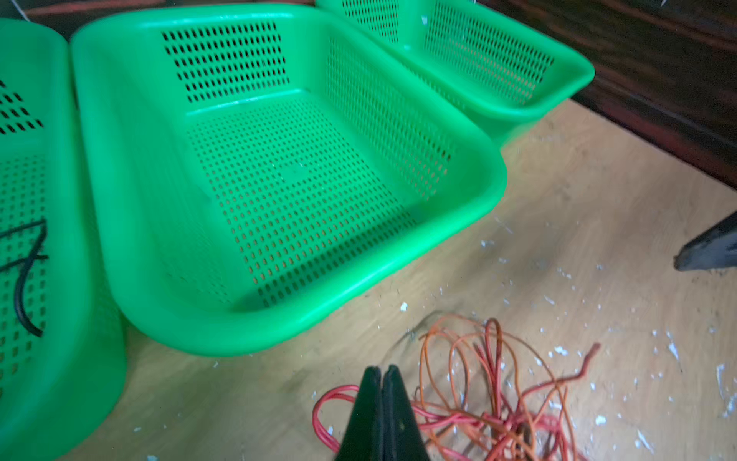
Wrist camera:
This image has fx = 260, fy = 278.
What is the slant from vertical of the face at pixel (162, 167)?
Roughly 13 degrees
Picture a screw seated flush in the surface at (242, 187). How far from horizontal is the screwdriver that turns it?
Roughly 90 degrees
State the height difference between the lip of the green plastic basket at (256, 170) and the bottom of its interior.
Roughly 0.092 metres
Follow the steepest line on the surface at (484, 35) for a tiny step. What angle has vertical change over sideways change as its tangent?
Roughly 78 degrees
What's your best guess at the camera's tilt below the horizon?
Roughly 53 degrees
